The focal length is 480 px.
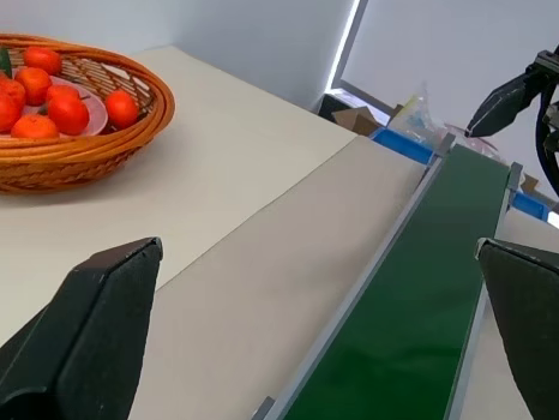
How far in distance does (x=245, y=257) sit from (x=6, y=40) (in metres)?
0.35

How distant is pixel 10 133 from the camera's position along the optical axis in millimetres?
409

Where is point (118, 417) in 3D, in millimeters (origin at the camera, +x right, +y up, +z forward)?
(-26, -34, 75)

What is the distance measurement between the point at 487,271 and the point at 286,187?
0.43 meters

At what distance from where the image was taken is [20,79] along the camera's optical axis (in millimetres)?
458

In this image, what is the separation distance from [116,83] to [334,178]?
10.77 inches

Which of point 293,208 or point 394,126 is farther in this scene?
point 394,126

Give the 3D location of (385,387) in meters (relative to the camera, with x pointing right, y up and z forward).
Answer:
(0.059, -0.099, 0.259)

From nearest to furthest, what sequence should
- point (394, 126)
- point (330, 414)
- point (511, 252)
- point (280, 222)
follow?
point (511, 252) → point (330, 414) → point (280, 222) → point (394, 126)

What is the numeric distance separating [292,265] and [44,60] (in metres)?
0.34

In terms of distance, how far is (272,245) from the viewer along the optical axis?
0.44 m

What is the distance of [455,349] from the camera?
0.29 meters

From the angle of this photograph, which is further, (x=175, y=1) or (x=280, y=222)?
(x=175, y=1)

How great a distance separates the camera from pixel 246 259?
41.4 centimetres

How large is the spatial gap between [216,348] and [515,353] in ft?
0.87

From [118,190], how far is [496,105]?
1.082 ft

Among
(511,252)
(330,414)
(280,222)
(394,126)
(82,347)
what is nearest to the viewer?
(82,347)

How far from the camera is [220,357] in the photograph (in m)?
0.32

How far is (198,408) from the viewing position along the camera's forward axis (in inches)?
11.33

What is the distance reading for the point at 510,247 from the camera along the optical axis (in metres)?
0.09

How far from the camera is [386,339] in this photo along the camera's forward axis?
289 mm

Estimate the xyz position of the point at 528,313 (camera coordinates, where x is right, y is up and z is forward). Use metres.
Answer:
(0.045, -0.019, 0.084)

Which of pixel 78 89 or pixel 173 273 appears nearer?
pixel 173 273
